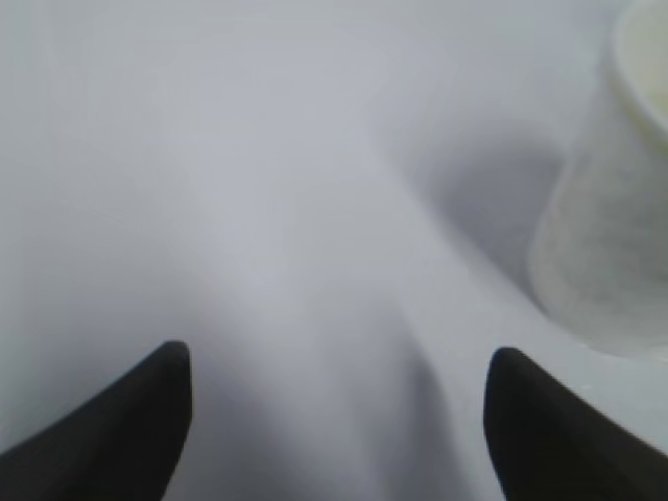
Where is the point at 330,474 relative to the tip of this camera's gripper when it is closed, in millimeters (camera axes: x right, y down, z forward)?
(-4, 21, 0)

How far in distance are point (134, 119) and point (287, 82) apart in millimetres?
60

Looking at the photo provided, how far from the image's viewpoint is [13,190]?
0.17 metres

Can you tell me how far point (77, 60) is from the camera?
0.680ft

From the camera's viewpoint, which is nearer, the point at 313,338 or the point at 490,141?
the point at 313,338

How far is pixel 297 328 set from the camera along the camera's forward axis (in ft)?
0.46

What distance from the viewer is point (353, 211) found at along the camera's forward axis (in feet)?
0.55

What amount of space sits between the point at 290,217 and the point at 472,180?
0.07 m

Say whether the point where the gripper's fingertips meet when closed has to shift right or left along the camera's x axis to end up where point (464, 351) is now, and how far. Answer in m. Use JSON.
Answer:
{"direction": "right", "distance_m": 0.033}

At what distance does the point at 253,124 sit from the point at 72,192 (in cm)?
6.5

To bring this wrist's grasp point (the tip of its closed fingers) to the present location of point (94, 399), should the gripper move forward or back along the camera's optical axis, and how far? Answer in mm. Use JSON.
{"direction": "back", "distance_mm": 29}

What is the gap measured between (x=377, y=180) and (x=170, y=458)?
0.11 metres

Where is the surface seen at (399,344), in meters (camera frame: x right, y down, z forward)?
(0.018, 0.030, 0.140)

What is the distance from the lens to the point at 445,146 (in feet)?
0.62

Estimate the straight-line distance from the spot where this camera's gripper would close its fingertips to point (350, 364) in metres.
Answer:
0.02

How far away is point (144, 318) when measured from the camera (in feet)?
0.46

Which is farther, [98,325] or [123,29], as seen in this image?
[123,29]

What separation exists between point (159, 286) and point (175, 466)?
2.05 inches

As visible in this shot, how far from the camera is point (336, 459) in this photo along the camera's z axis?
0.12 m

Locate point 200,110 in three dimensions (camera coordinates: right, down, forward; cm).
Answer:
(-5.0, -4.6, 19.4)

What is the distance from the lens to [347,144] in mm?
186

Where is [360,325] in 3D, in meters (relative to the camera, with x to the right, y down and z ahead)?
(0.007, 0.026, 0.143)

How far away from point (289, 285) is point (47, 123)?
4.34 inches

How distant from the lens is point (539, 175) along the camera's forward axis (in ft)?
0.60
